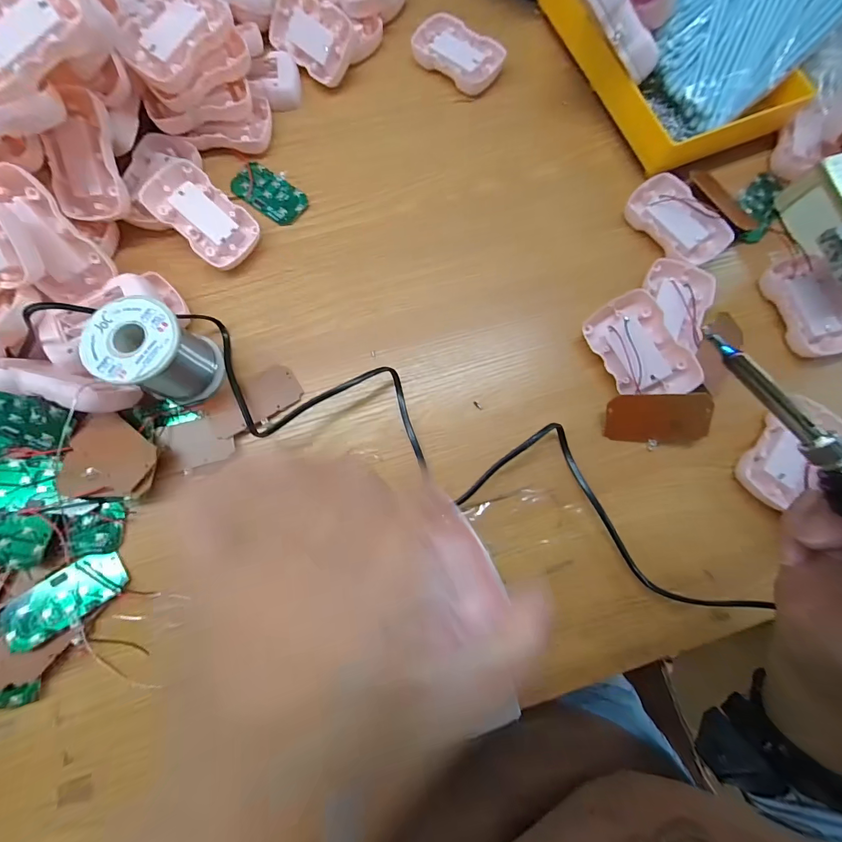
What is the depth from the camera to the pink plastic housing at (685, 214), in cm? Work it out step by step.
Opposite edges: (639, 186), (715, 259)
True size parallel to the image plane ≈ 9.3 cm
Size in the image = √((715 - 639)² + (259 - 186)²) = 105 px
Focal length ≈ 360 px
Distance = focal length × true size / size in the image = 360 × 9.3 / 105 = 31.9 cm
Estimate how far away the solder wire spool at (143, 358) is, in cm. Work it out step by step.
Opposite edges: (81, 332), (226, 376)
True size parallel to the image plane ≈ 11.2 cm
Size in the image = √((226 - 81)² + (376 - 332)²) = 152 px
Distance = focal length × true size / size in the image = 360 × 11.2 / 152 = 26.5 cm
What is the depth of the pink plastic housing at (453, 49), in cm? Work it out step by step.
Opposite edges: (417, 27), (496, 78)
True size parallel to the image plane ≈ 9.3 cm
Size in the image = √((496 - 417)² + (78 - 27)²) = 94 px
Distance = focal length × true size / size in the image = 360 × 9.3 / 94 = 35.6 cm
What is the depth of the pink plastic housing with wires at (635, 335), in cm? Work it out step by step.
Opposite edges: (619, 296), (684, 393)
True size parallel to the image plane ≈ 9.3 cm
Size in the image = √((684 - 619)² + (393 - 296)²) = 117 px
Distance = focal length × true size / size in the image = 360 × 9.3 / 117 = 28.6 cm
